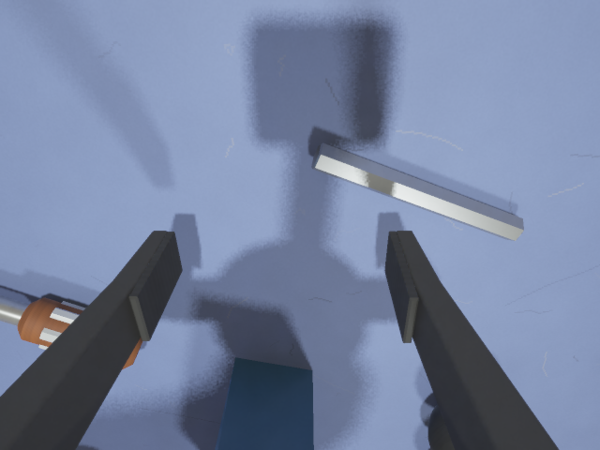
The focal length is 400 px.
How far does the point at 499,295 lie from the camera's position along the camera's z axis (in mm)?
165

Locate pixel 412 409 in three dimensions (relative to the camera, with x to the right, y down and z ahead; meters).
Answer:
(0.057, 0.094, 0.206)

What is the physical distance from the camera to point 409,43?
116 mm

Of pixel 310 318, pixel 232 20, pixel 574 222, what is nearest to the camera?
pixel 232 20

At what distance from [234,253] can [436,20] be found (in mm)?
103

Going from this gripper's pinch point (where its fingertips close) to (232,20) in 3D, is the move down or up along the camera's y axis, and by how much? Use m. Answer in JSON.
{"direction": "up", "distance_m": 0.066}

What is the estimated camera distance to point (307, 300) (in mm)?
168

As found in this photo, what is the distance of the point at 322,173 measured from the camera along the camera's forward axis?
0.453 ft

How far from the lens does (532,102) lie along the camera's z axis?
12.4cm

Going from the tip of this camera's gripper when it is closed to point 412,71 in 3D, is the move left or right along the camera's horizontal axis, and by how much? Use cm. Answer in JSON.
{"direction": "right", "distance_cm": 3.9}

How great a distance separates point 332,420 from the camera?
212 millimetres

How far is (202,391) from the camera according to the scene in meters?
0.201

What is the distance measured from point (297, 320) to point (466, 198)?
0.085 meters

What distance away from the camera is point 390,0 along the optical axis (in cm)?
11.1

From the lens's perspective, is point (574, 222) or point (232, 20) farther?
point (574, 222)

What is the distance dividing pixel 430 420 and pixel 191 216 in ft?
0.470

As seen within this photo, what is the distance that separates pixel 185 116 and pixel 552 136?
0.388 feet

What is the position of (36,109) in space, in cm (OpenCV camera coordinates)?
(-8.4, -3.7, 12.8)

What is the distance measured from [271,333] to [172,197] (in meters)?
0.075

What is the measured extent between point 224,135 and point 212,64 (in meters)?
0.022

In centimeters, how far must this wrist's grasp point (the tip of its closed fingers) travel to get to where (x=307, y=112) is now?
4.5

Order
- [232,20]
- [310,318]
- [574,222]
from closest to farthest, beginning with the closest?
[232,20], [574,222], [310,318]

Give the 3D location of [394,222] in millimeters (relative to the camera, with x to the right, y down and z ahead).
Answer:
(35, -1, 148)

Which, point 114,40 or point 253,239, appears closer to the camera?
point 114,40

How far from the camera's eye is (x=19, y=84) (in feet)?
0.406

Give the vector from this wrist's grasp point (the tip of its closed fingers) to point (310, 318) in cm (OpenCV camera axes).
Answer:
(1.0, 3.2, 4.7)

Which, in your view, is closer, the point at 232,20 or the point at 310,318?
the point at 232,20
